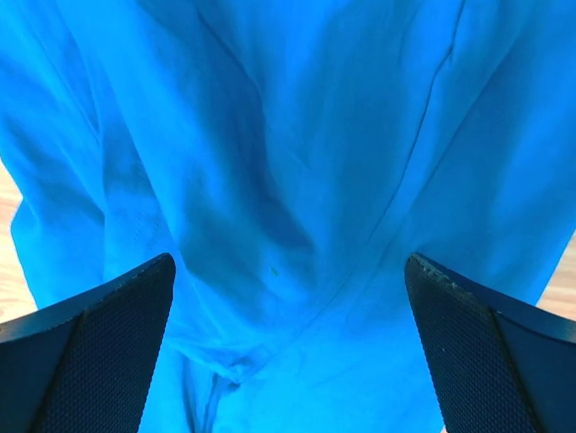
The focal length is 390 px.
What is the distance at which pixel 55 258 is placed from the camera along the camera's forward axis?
174mm

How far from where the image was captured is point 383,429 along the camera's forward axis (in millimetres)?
180

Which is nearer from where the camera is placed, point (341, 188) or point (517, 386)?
point (517, 386)

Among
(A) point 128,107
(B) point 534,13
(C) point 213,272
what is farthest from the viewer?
(C) point 213,272

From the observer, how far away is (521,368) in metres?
0.075

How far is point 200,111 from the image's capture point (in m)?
0.128

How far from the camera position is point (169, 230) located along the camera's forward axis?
0.159 metres

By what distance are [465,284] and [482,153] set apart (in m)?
0.048

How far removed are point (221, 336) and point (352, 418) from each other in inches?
2.92

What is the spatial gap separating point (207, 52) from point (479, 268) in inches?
4.85

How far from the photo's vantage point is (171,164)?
0.138 metres

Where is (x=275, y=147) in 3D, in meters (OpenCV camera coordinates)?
(-0.005, -0.025, 0.140)

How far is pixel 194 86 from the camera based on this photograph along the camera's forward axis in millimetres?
126

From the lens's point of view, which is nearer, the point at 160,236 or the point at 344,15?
the point at 344,15

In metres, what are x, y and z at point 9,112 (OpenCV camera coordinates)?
(-0.111, -0.041, 0.152)

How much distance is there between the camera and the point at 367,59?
0.122 metres

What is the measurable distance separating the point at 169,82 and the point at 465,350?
118 millimetres

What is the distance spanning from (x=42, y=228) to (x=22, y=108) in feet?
0.167

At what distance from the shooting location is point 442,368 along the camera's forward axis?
0.116 metres

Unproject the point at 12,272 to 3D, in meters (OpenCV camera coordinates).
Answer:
(-0.145, 0.029, 0.202)

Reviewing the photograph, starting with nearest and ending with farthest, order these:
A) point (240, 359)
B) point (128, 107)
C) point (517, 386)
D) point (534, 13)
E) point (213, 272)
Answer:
point (517, 386)
point (534, 13)
point (128, 107)
point (213, 272)
point (240, 359)

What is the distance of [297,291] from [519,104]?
0.337 ft
